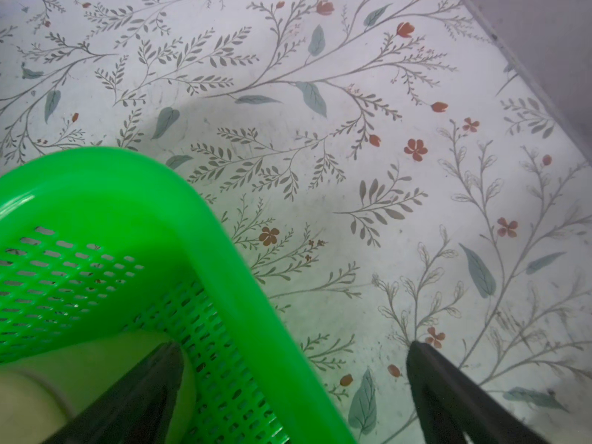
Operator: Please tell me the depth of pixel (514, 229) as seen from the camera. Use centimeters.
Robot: 17.3 cm
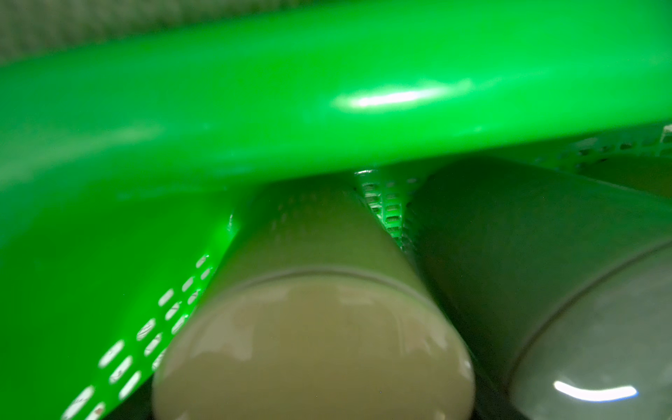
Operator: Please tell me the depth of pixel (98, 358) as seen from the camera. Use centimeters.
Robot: 7.2 cm
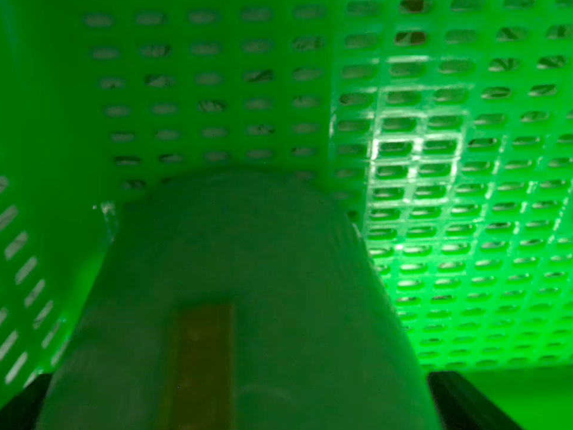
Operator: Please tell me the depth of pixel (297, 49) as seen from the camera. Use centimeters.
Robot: 9.5 cm
